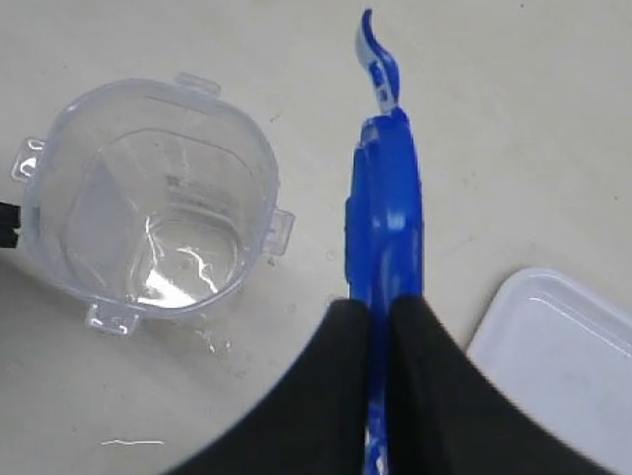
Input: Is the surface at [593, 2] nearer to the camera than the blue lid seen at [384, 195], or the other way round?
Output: The blue lid seen at [384, 195].
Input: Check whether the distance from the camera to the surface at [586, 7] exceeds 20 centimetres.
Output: Yes.
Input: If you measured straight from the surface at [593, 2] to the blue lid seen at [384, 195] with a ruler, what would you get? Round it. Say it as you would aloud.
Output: Forty-two centimetres.
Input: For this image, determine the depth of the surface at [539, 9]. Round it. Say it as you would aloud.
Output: Forty-six centimetres.
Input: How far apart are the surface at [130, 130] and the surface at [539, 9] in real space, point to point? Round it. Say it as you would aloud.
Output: Thirty-two centimetres.
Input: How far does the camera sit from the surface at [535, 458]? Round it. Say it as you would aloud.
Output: Seven centimetres.
